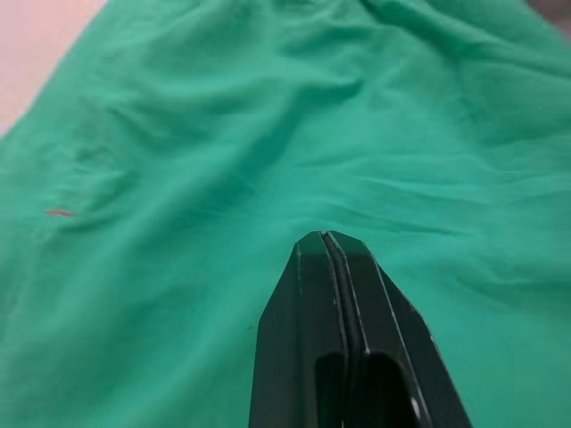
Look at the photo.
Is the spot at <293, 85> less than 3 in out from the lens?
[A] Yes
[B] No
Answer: B
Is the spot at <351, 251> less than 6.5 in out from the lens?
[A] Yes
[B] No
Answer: A
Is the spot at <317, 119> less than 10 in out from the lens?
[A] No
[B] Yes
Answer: B
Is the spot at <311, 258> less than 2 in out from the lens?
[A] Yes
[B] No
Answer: B
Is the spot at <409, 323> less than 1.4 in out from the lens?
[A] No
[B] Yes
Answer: A
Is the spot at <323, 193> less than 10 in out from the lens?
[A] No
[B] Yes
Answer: B
